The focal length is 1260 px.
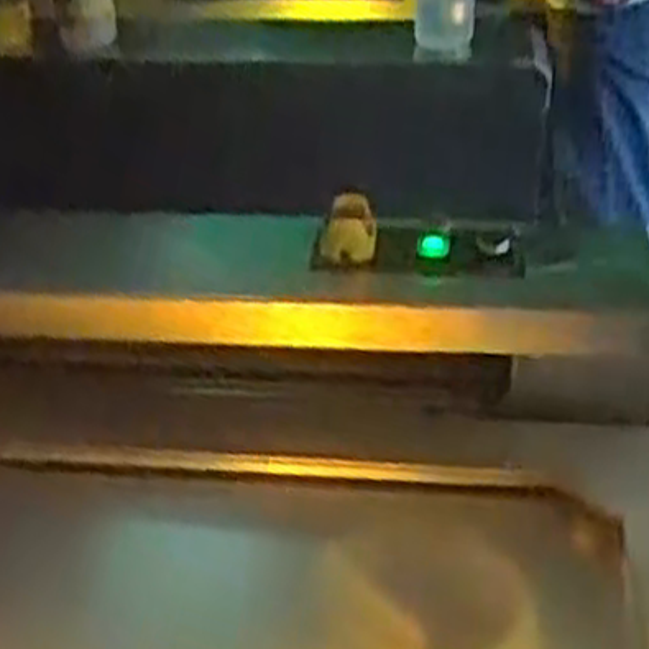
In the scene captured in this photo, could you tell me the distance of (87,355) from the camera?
1081 mm

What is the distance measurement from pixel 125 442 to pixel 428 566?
0.896 feet

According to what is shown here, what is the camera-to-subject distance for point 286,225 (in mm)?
1092

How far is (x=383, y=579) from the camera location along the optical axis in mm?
1078

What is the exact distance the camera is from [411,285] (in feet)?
3.681

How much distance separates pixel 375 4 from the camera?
177.1 centimetres

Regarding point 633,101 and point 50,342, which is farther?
point 633,101

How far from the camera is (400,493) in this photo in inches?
40.57

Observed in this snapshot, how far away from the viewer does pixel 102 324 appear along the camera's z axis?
1.071 meters

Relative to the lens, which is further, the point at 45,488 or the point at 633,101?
the point at 633,101

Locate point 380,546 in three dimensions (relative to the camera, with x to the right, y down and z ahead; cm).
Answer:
(4.7, 18.7, 105.8)

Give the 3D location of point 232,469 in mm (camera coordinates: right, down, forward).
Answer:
(-76, 120, 1034)

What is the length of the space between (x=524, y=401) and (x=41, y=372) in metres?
0.425

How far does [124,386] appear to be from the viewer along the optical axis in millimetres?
1044

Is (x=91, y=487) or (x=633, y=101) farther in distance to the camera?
(x=633, y=101)

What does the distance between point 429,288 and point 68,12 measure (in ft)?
2.281

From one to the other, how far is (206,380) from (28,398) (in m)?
0.159

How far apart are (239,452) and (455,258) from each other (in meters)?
0.249

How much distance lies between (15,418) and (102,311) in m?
0.126

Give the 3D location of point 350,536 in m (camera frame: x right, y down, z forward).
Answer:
(0.023, 0.182, 1.073)

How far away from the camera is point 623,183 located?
2.347 metres
